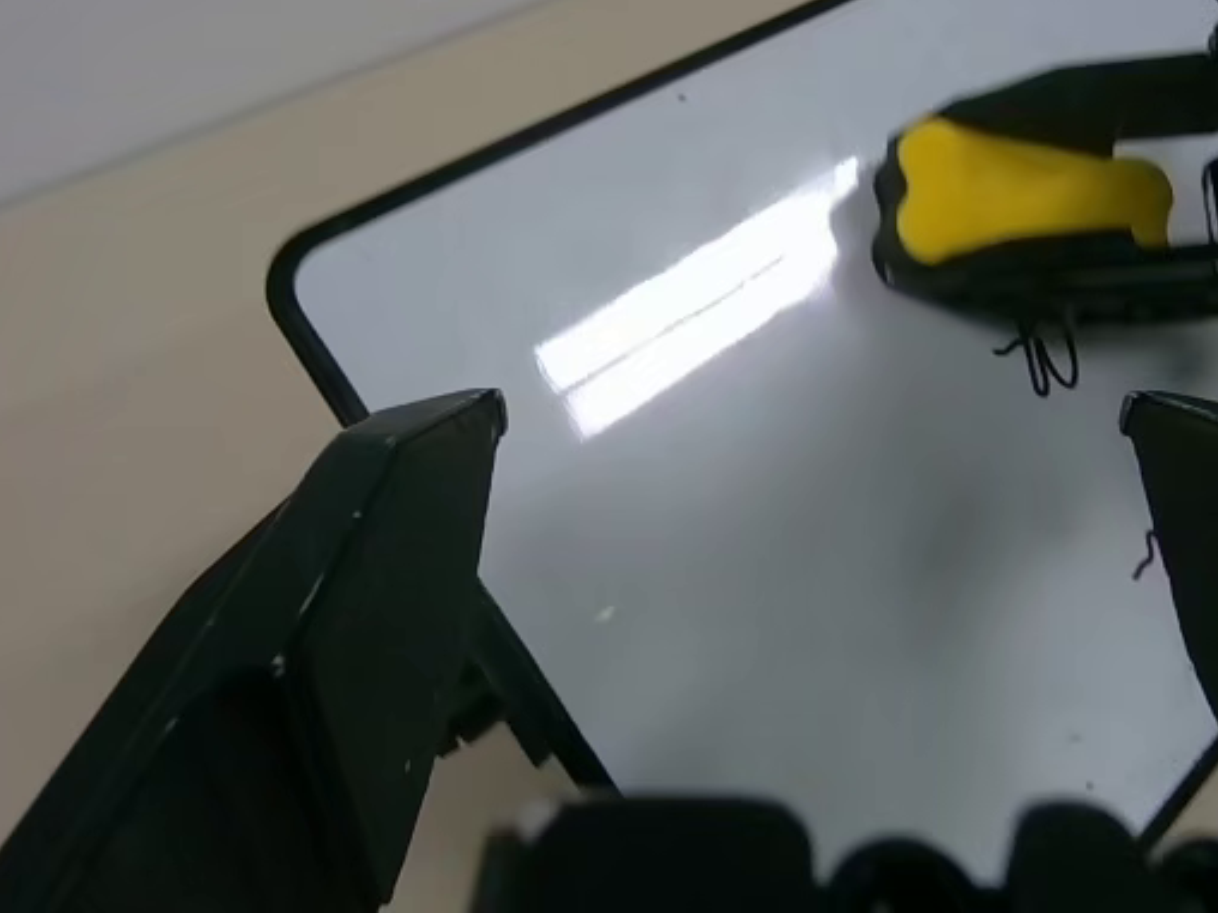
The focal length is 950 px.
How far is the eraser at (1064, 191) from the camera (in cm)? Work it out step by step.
Actual span ≈ 5.9 cm
Edge pixels: (905, 191), (1171, 191)
Span in the image = 1171 − 905 = 266 px
Distance = focal length × actual span / span in the image = 950 × 5.9 / 266 = 21.1 cm
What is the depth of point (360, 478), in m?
0.072
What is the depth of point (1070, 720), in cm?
18.0
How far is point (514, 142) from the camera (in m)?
0.190
